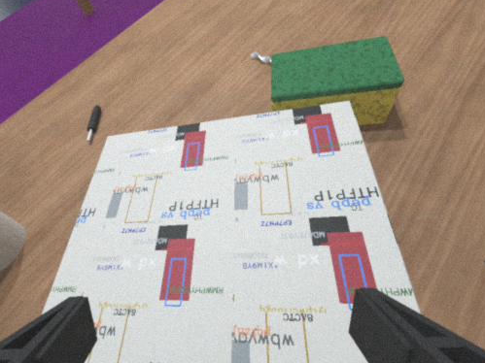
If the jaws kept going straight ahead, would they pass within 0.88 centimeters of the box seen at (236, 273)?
no
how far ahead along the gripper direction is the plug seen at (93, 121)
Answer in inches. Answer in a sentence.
The approach-axis offset between the TCP and the plug seen at (93, 121) is 9.3 inches.
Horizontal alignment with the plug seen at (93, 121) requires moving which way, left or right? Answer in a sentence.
To grasp the plug seen at (93, 121), the jaws have to slide left.
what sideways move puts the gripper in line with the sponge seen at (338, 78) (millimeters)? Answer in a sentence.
The side offset from the fingertips to the sponge seen at (338, 78) works out to 92 millimeters to the right.
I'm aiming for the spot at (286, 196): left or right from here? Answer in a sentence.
From the hand's current position, the spot at (286, 196) is to the right.
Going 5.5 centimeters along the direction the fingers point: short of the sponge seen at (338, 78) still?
yes
